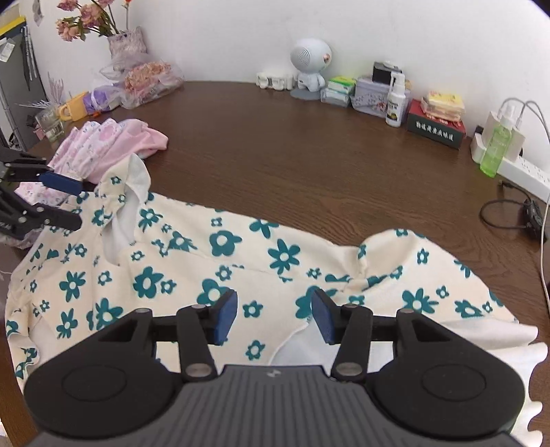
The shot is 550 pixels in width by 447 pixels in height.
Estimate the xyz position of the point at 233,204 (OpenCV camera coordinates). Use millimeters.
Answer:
(-45, -32, 272)

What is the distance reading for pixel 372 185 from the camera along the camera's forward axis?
0.282m

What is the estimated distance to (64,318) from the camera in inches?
6.49

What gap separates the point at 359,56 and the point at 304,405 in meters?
0.564

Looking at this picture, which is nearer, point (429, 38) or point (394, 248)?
point (394, 248)

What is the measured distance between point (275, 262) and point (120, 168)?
228 mm

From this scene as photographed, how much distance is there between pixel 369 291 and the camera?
0.575 feet

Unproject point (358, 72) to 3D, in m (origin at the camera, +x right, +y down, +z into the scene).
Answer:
(0.173, -0.336, 0.436)

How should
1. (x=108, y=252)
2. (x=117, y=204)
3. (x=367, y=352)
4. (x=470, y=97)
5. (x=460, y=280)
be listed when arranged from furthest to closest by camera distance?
1. (x=470, y=97)
2. (x=117, y=204)
3. (x=108, y=252)
4. (x=460, y=280)
5. (x=367, y=352)

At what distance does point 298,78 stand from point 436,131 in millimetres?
299

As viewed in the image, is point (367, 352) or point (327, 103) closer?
point (367, 352)

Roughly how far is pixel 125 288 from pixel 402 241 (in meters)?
0.233

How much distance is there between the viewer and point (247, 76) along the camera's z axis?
1.898 ft

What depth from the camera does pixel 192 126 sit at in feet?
1.370

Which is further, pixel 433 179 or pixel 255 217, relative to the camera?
pixel 433 179

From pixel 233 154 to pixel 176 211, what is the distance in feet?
0.438

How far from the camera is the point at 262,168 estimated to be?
31.2 cm

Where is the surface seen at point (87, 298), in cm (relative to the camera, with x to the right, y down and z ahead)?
(-16.4, 5.6, 17.5)

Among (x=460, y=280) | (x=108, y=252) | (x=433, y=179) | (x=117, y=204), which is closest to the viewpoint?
(x=460, y=280)

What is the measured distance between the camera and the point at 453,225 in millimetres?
237

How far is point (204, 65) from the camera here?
613 mm

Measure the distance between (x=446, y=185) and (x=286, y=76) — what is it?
0.421m

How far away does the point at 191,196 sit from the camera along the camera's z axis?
0.937 feet
